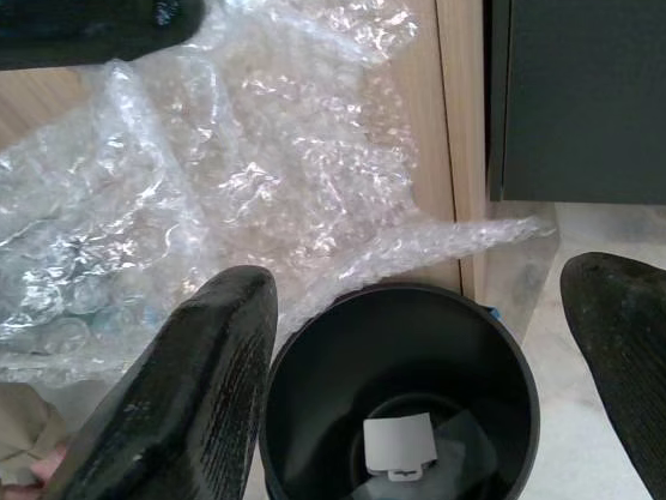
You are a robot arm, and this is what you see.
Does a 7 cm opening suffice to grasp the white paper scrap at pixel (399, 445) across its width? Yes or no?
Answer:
No
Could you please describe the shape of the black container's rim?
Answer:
Round, like a circle
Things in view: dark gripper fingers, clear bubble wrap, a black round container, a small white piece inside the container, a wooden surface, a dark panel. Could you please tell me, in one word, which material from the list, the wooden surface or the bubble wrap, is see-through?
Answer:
Bubble wrap
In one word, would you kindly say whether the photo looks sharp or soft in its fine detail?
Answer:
Soft
